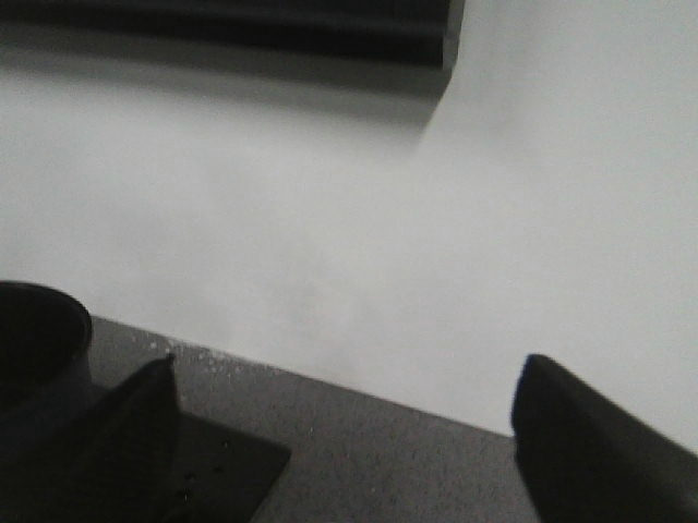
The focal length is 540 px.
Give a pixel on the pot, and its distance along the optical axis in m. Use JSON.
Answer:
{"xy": [33, 339], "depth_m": 0.377}

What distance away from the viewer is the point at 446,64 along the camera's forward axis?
367 mm

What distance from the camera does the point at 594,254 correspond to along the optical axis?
420 mm

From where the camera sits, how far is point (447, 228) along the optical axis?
17.80 inches

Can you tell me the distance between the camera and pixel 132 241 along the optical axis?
57.9 cm

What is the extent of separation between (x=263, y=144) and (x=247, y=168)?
0.03m

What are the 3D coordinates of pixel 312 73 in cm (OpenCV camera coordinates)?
(-2.8, -14.6, 45.0)

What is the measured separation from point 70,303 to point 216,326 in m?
0.22

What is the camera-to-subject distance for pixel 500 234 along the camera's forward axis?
0.44 meters

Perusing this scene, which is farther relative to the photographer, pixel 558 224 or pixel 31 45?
pixel 31 45

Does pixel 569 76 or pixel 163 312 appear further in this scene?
pixel 163 312

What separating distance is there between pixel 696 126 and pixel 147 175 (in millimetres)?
472

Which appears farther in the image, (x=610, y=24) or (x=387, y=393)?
(x=387, y=393)

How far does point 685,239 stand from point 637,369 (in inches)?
4.50

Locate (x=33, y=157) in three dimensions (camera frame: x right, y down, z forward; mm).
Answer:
(-339, -99, 588)

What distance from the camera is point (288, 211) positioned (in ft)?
1.64

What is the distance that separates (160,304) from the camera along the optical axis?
593 millimetres

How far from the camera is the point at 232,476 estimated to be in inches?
3.19
